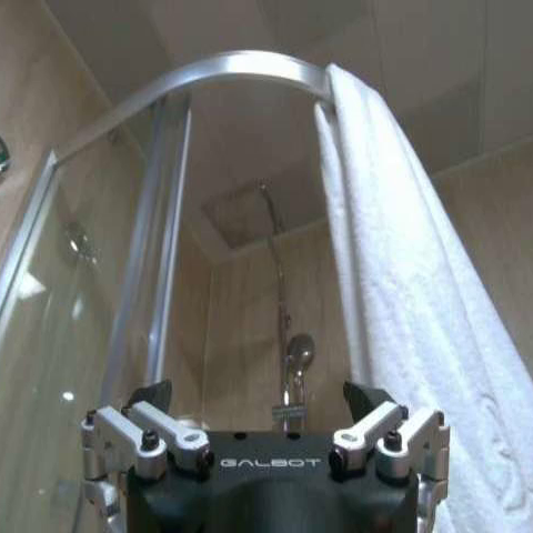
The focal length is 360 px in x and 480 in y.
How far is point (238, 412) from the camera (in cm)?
135.3
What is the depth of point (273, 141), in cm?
131.1
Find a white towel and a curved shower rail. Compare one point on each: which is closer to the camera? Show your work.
White towel: pixel (428, 335), depth ≈ 48.5 cm
Curved shower rail: pixel (282, 69), depth ≈ 79.2 cm
Comparison: 48.5 < 79.2
Answer: white towel
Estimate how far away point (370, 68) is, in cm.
114.0
